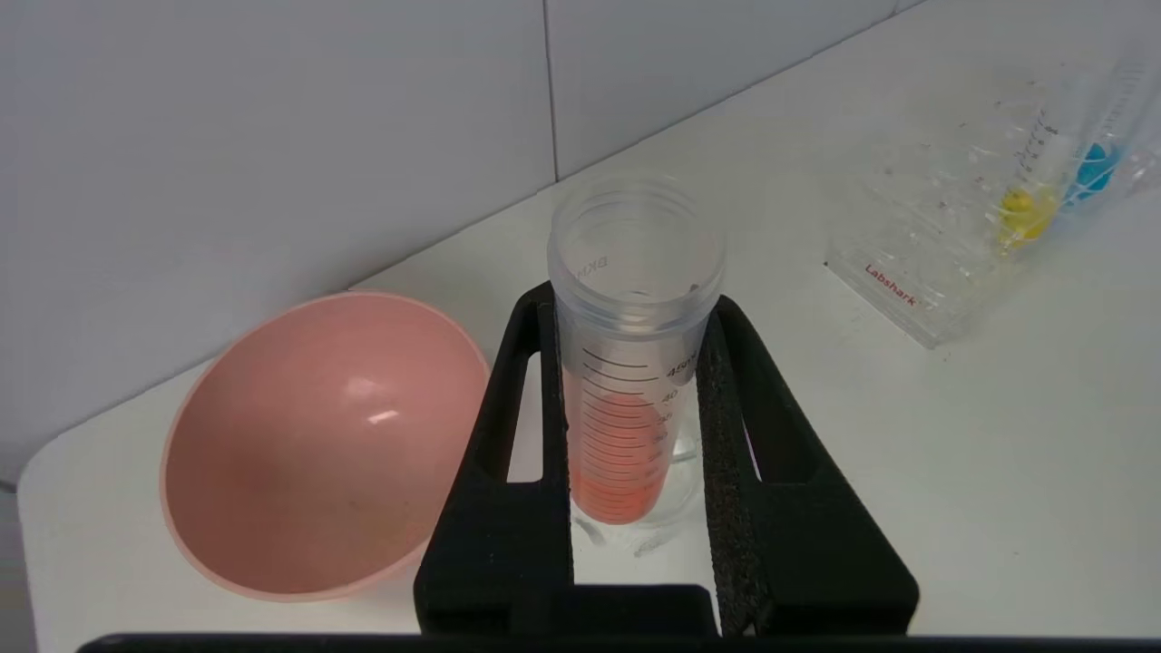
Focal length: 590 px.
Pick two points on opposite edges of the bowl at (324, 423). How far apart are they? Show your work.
Actual size ≈ 14.7 cm
Opposite edges: (255, 597), (376, 293)
Apparent size = √((376 − 255)² + (597 − 293)²) = 327 px
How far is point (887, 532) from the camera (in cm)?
30.6
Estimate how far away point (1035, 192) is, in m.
0.352
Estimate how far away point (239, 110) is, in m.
0.281
